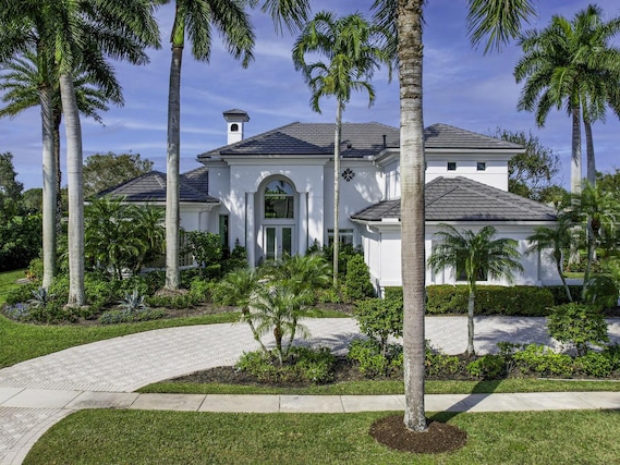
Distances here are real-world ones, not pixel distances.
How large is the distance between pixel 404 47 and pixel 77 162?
40.9ft

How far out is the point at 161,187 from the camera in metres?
23.3

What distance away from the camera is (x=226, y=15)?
60.0 ft

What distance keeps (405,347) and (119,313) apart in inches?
448

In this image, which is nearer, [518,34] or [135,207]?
[518,34]

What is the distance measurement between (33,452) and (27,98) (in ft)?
76.2

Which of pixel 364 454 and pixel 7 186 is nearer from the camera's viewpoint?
pixel 364 454

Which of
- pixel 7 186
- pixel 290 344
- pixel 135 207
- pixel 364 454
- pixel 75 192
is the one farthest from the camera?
pixel 7 186

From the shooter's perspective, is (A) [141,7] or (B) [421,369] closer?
(B) [421,369]

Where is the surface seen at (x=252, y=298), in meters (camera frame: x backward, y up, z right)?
(-10.11, -1.44, -1.25)

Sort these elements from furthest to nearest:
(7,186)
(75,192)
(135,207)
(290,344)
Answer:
(7,186) > (135,207) > (75,192) > (290,344)

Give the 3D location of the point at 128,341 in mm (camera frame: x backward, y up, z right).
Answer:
(-12990, -3039, -5075)

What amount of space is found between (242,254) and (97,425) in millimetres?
17806

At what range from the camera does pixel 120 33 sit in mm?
18957

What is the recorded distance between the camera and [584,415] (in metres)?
7.94

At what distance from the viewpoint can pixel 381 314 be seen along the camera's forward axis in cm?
1032

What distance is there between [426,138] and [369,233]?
19.1ft

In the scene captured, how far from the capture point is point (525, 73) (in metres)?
26.6

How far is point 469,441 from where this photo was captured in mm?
6891

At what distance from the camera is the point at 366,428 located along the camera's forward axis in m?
7.32

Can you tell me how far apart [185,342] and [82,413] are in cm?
498

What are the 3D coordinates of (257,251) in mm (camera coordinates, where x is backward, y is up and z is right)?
(-27349, -1086, -3068)

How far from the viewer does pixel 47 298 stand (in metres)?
16.4
